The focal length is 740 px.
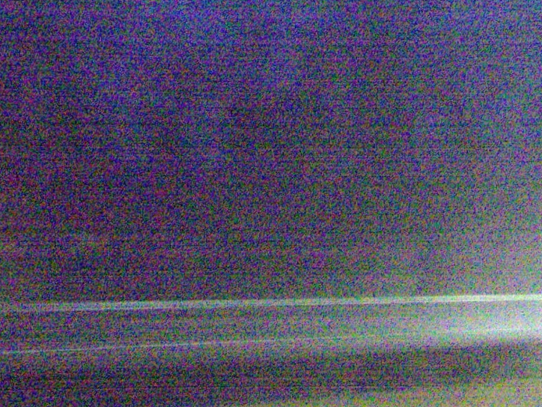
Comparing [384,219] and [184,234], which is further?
[384,219]

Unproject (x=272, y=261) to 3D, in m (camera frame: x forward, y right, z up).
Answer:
(38.49, 0.11, -2.90)

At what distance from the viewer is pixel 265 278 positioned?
3689cm

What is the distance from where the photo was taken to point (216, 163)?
178 feet

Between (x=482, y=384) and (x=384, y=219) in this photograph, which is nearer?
(x=482, y=384)

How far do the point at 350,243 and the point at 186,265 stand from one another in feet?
35.3

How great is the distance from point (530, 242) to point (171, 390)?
49.0 m

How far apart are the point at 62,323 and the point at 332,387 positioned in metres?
26.6

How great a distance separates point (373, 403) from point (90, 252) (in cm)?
3316

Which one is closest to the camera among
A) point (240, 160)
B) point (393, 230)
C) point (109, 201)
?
point (109, 201)

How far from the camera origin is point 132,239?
36267 millimetres

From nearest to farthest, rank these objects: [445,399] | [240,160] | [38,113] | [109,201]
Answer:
[445,399], [38,113], [109,201], [240,160]

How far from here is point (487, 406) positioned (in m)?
3.21

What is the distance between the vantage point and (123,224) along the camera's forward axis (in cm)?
3705

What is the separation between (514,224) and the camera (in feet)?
155

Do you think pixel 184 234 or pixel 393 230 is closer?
pixel 184 234

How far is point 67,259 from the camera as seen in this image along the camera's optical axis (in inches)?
1360

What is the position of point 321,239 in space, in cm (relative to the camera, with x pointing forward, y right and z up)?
(4145, 289, -194)

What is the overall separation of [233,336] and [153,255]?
18422mm

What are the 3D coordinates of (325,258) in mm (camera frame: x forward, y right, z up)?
(40692, 3049, -2929)

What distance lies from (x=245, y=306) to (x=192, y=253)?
5.70 m

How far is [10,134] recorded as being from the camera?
3424cm

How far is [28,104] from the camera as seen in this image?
33.8 meters
